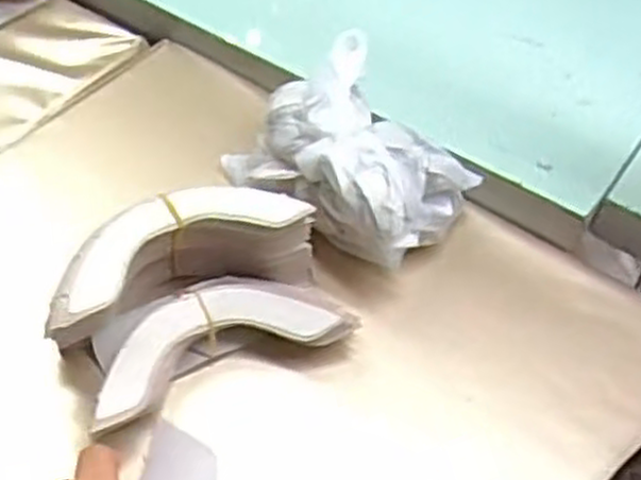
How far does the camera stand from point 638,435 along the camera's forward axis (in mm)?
506

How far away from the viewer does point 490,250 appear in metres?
0.60

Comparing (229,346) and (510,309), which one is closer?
(229,346)

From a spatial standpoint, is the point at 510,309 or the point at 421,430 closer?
the point at 421,430

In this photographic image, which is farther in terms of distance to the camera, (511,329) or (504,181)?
(504,181)

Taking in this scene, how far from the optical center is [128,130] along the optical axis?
0.64m

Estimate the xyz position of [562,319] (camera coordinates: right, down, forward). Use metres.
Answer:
(0.162, 0.053, 0.572)

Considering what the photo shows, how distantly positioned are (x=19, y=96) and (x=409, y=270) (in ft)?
1.07

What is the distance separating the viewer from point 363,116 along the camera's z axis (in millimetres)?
579

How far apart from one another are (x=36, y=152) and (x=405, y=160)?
0.27 metres

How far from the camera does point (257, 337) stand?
524 mm

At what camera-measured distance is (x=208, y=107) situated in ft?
2.19

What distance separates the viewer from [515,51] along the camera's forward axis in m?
0.75

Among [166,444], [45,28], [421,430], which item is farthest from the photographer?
[45,28]

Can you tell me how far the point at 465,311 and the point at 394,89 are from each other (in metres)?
0.21

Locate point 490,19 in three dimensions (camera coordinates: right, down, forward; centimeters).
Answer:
(15.4, -20.0, 77.2)

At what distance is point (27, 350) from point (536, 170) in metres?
0.38

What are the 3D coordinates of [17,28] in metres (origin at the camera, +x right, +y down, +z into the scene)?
(-0.259, -0.181, 0.709)

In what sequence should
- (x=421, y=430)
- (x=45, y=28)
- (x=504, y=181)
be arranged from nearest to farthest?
(x=421, y=430), (x=504, y=181), (x=45, y=28)

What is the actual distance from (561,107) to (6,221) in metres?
0.44

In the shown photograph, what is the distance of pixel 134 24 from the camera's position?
728 mm

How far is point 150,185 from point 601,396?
0.34 meters

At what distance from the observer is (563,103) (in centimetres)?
70.3
